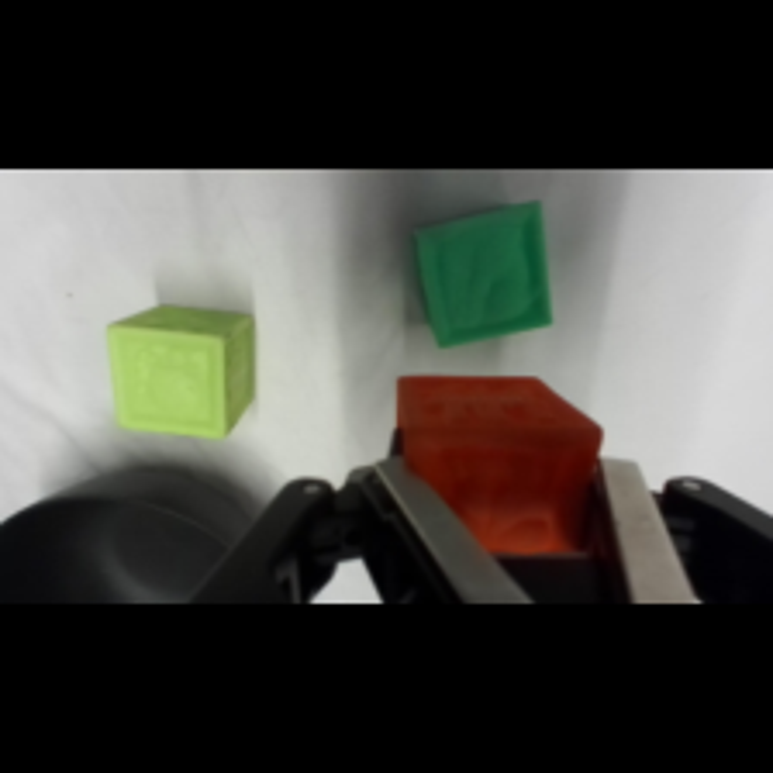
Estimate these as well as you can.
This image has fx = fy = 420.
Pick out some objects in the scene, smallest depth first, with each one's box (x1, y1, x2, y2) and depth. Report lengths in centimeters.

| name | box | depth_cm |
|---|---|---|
| green block | [414, 204, 552, 349] | 18.5 |
| lime green block | [107, 307, 255, 438] | 20.5 |

